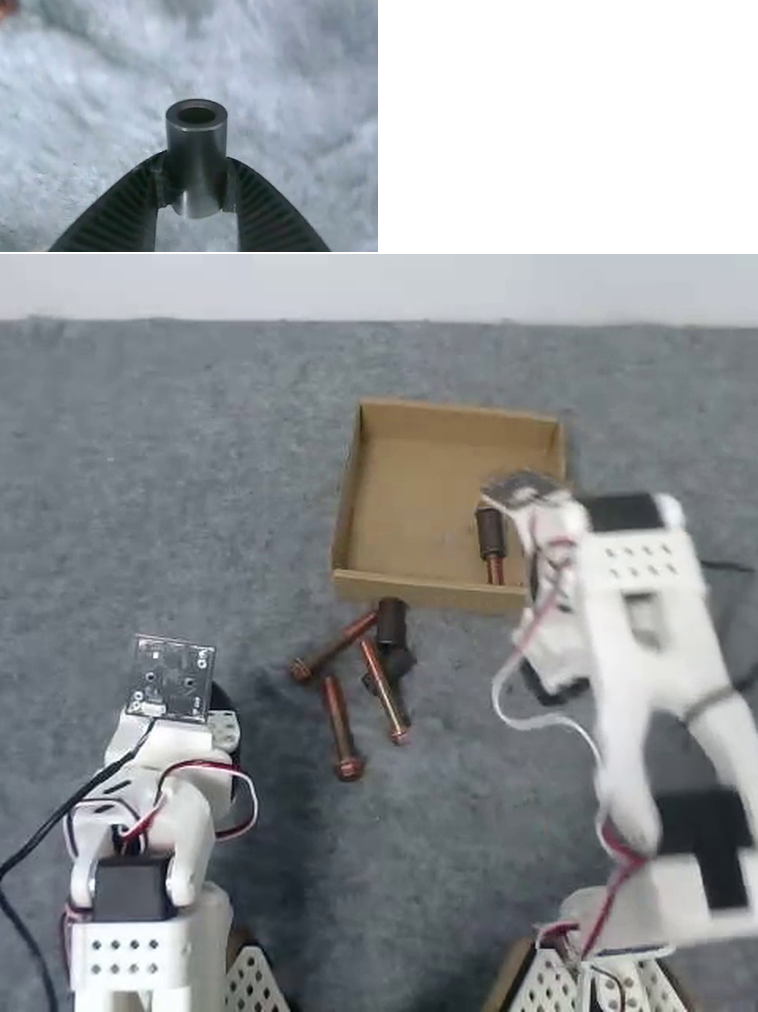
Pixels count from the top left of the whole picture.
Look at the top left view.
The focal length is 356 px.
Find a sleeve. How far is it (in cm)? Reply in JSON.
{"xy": [195, 143], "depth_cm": 10.5}
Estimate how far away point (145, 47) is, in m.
0.168
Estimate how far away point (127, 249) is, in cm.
8.5
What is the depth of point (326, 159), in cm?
19.2
